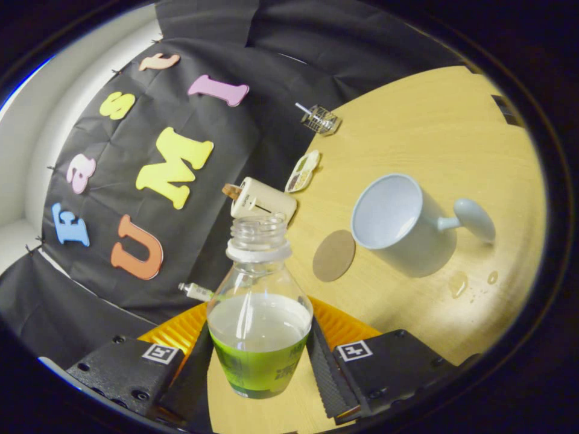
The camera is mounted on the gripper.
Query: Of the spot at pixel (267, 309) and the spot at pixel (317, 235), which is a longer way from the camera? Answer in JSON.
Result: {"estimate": "spot at pixel (317, 235)"}
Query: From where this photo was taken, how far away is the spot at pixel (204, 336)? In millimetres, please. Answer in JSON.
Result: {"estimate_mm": 81}
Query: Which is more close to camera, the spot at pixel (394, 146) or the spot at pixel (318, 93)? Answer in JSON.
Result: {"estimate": "spot at pixel (394, 146)"}
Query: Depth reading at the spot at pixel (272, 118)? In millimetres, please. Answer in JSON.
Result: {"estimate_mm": 741}
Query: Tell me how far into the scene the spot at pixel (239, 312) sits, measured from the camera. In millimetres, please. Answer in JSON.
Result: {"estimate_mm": 89}
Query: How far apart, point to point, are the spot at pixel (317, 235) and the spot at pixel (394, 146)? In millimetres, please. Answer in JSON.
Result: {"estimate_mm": 284}
